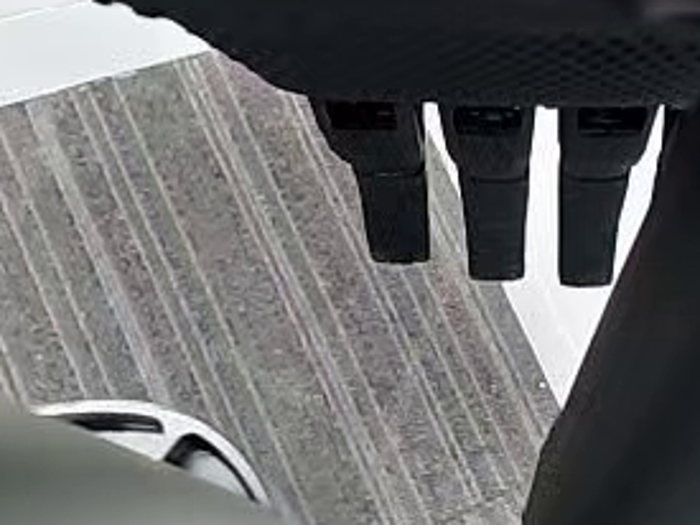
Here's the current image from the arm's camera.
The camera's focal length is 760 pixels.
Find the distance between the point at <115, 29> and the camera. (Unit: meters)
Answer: 0.611 metres
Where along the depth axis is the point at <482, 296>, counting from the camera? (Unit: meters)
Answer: 0.627 metres
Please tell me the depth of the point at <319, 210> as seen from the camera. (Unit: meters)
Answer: 0.649 metres
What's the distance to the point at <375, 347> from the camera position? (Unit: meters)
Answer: 0.613 metres
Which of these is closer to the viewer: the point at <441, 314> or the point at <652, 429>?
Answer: the point at <652, 429>
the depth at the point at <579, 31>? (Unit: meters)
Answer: 0.061 metres
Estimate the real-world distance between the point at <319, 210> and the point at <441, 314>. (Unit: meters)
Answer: 0.129 metres
